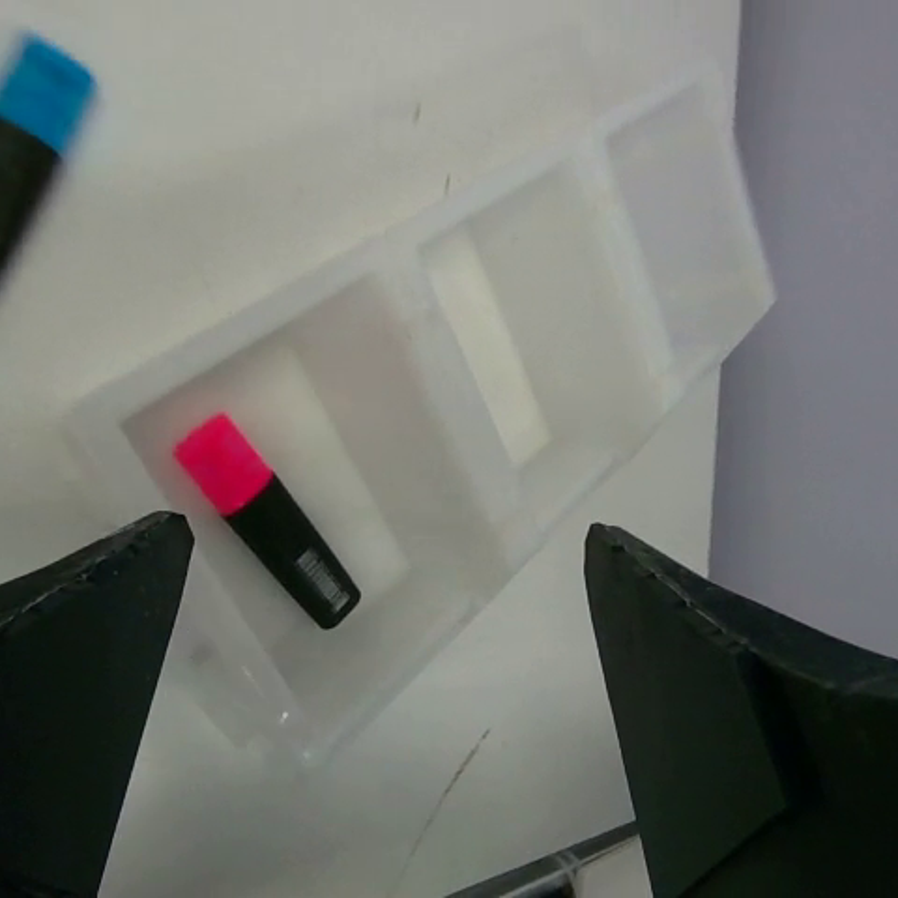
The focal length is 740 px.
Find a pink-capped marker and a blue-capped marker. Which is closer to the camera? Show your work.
Pink-capped marker: at (234, 477), depth: about 28.5 cm
Blue-capped marker: at (23, 139), depth: about 24.0 cm
Comparison: 24.0 < 28.5
Closer: blue-capped marker
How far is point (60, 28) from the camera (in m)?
0.261
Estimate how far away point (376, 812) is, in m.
0.354
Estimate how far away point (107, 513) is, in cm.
27.4
